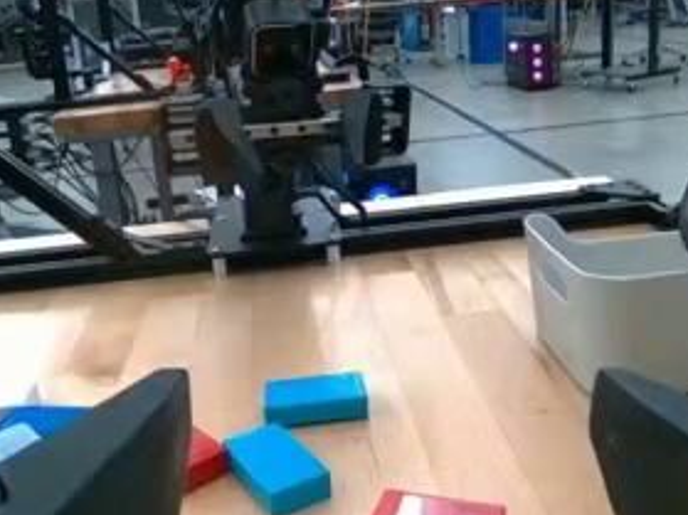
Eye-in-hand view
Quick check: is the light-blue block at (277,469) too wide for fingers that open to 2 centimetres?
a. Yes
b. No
a
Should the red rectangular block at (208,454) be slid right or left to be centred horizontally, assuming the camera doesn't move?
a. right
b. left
a
